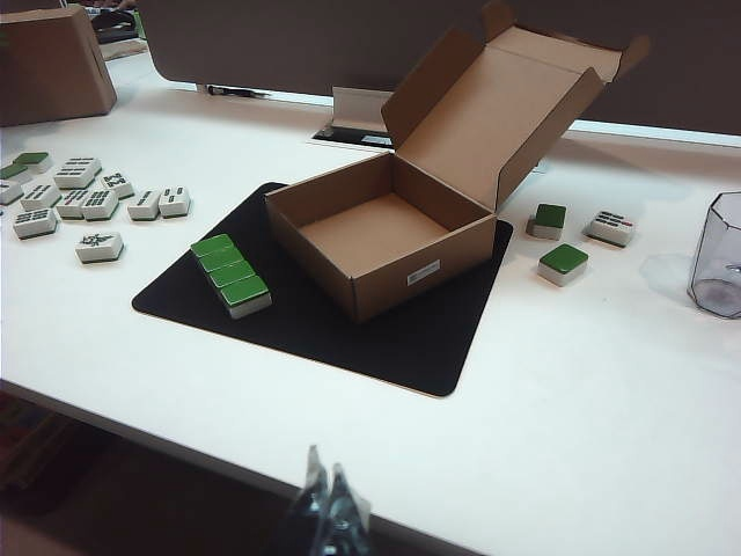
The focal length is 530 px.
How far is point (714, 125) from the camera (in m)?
0.770
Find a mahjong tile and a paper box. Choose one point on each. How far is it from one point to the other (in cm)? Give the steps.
Mahjong tile: pixel (104, 246), depth ≈ 63.0 cm
Paper box: pixel (384, 226), depth ≈ 66.4 cm
Offset in the image plane ≈ 33.5 cm
Depth offset = 66.4 - 63.0 = 3.4 cm
Total distance = √(offset in the image plane² + depth offset²) = √(33.5² + 3.4²) = 33.7 cm
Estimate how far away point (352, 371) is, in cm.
48.6
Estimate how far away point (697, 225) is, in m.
0.634
